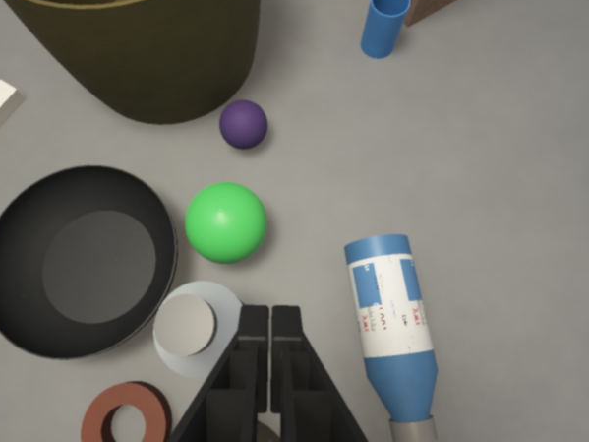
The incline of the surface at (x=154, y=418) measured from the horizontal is 0 deg.
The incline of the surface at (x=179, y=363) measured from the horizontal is 61 deg.
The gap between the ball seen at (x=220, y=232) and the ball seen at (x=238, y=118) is 4.0 cm.
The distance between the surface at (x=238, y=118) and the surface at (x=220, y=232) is 10.4 cm.
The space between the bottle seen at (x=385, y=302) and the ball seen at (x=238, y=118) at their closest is 11.7 cm.
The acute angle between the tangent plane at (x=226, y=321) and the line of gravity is 29 deg.
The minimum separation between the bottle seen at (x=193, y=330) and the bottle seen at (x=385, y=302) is 7.6 cm.
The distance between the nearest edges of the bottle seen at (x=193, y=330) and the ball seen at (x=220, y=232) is 2.2 cm.
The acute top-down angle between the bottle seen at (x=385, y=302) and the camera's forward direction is 11 deg.
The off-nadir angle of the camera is 16 deg.
